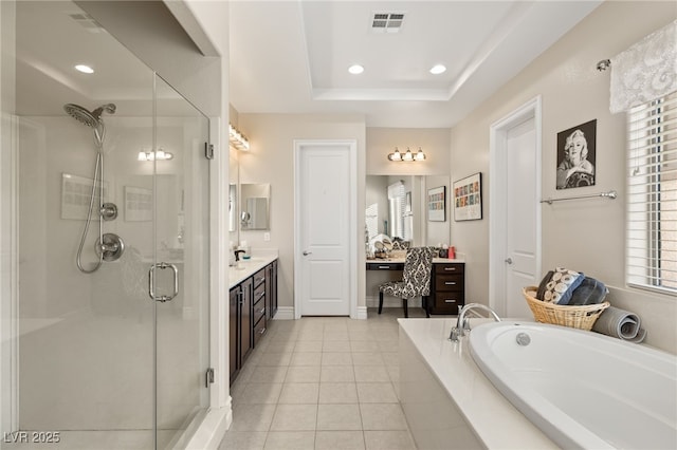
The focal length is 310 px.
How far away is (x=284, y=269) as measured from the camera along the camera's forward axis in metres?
3.95

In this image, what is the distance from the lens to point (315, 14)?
229cm

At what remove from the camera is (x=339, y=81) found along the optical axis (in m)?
3.38

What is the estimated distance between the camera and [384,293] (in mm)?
3912

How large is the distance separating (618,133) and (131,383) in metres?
2.96

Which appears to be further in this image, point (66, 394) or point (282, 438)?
point (282, 438)

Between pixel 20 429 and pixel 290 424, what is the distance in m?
1.24

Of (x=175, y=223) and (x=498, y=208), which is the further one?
(x=498, y=208)

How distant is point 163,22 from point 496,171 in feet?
10.3

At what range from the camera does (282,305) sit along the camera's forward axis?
394 centimetres

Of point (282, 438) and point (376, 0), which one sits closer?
point (282, 438)

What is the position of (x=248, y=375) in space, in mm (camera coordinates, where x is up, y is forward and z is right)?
(-1213, 2486, -728)

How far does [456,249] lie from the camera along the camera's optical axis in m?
4.24

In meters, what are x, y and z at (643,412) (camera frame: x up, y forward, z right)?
(-0.83, 1.37, 1.35)

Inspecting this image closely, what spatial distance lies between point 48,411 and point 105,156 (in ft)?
3.44

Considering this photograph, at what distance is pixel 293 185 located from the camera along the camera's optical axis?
393 cm

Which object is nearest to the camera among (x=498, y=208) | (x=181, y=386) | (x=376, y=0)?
(x=181, y=386)

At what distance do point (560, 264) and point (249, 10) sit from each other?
2.87 m

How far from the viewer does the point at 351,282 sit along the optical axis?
3990 millimetres

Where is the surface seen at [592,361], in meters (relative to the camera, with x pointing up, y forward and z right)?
(-0.70, 1.58, 1.30)

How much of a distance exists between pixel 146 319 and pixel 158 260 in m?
0.28

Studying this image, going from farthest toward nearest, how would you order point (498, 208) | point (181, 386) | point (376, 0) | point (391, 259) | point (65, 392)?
point (391, 259)
point (498, 208)
point (376, 0)
point (181, 386)
point (65, 392)

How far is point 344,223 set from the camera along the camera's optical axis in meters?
4.04
